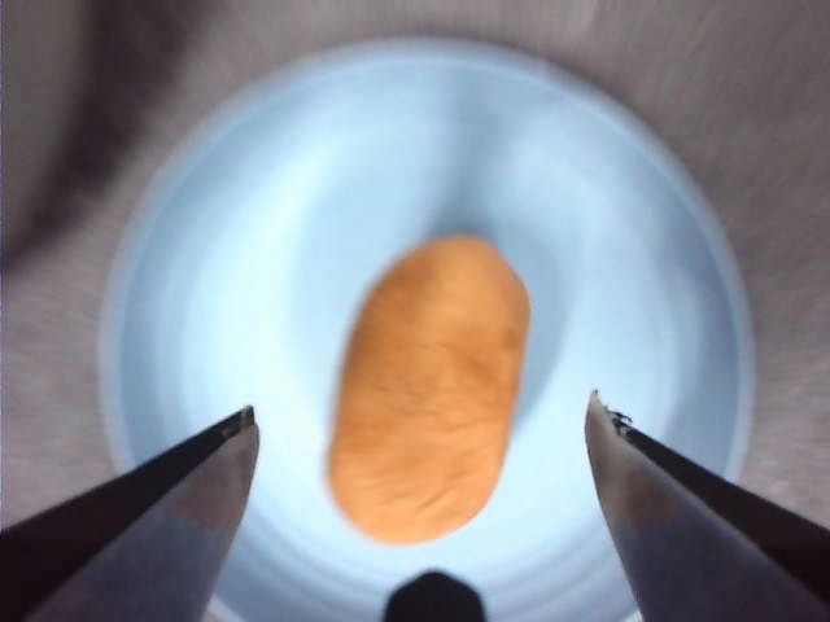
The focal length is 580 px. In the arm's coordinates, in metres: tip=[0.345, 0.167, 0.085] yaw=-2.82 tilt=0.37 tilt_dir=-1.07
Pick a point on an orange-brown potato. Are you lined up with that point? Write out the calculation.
Orange-brown potato: at (431, 386)
Where the gripper would land: (428, 409)
Error right in the picture ≈ 0.001 m
Error up in the picture ≈ 0.006 m
Picture right, in the arm's axes = (cos(yaw), sin(yaw)) = (cos(-2.82), sin(-2.82)) = (-0.949, -0.316)
Picture up, in the arm's axes = (-sin(yaw), cos(yaw)) = (0.316, -0.949)
Move = error right · picture right + error up · picture up = 0.001 · (-0.949, -0.316) + 0.006 · (0.316, -0.949) = (0.001, -0.006) m
New position = tip + move = (0.345, 0.167) + (0.001, -0.006) = (0.346, 0.161) m
Length of the move = √(0.001² + (-0.006)²) = 0.006 m
Lined up (within 0.02 m)? 0.006 < 0.02, so yes
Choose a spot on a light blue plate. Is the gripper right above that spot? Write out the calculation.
Light blue plate: at (260, 195)
Where the gripper would land: (428, 409)
Error right in the picture ≈ -0.059 m
Error up in the picture ≈ 0.063 m
Picture right, in the arm's axes = (cos(yaw), sin(yaw)) = (cos(-2.82), sin(-2.82)) = (-0.949, -0.316)
Picture up, in the arm's axes = (-sin(yaw), cos(yaw)) = (0.316, -0.949)
Move = error right · picture right + error up · picture up = -0.059 · (-0.949, -0.316) + 0.063 · (0.316, -0.949) = (0.076, -0.041) m
New position = tip + move = (0.345, 0.167) + (0.076, -0.041) = (0.421, 0.126) m
Length of the move = √(0.076² + (-0.041)²) = 0.086 m
Lined up (within 0.02 m)? 0.086 ≥ 0.02, so no
